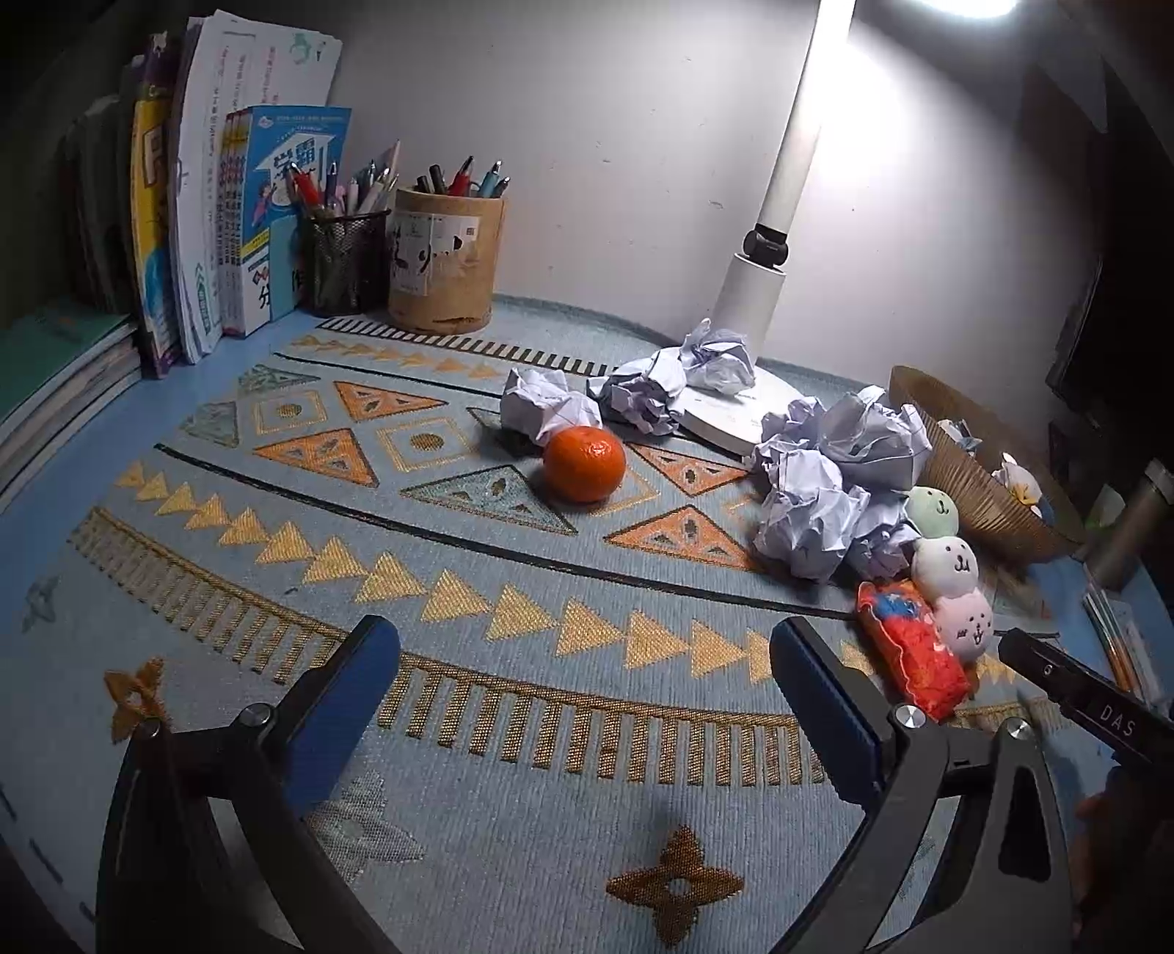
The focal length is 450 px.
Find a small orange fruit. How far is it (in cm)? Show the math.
Pixel: (585, 461)
Edges: (544, 464), (625, 464)
Apparent size = 625 − 544 = 81 px
Real size ≈ 3.9 cm
Distance = focal length × real size / apparent size = 450 × 3.9 / 81 = 21.7 cm
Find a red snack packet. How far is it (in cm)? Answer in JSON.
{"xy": [894, 614], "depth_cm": 17.6}
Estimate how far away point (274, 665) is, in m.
0.13
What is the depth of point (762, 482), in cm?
27.6
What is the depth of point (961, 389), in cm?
38.8
